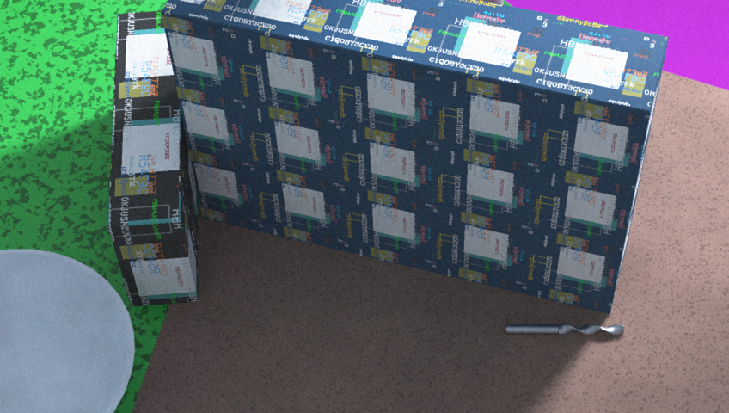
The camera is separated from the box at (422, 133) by 792 millimeters.
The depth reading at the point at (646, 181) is 937 millimeters.
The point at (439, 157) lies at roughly 804 millimeters from the camera.
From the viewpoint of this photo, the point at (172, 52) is 803 millimeters away.
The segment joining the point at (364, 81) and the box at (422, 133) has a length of 47 millimeters.
